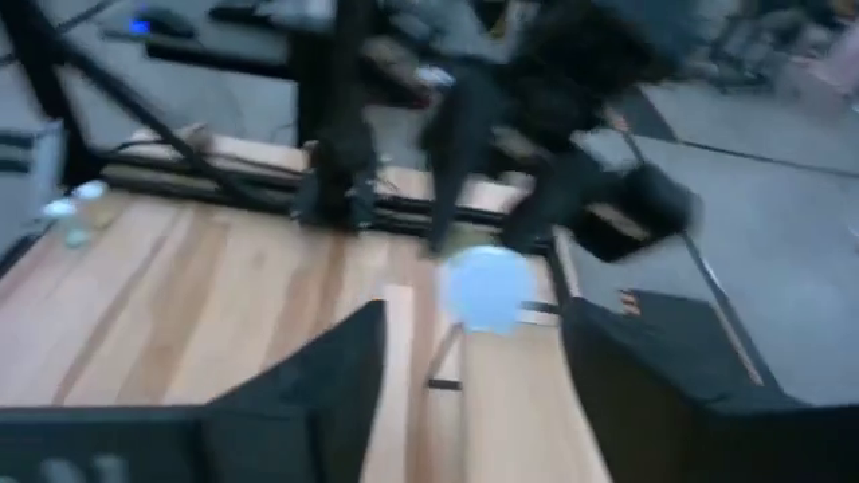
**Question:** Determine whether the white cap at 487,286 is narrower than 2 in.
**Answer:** yes

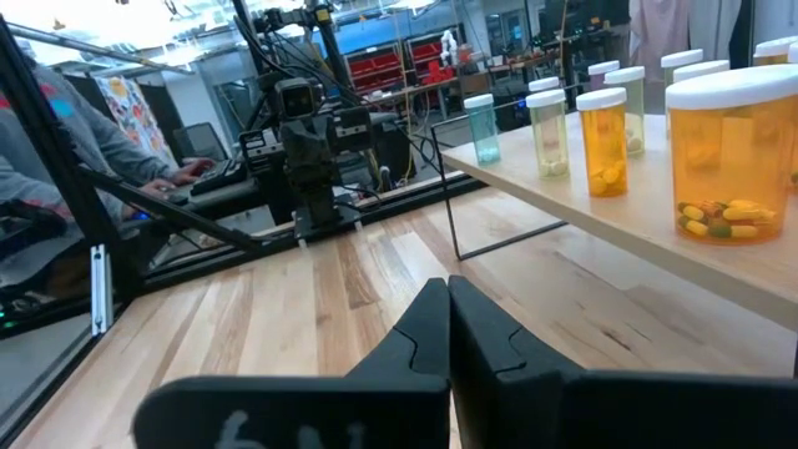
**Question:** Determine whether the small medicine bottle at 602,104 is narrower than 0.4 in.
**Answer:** no

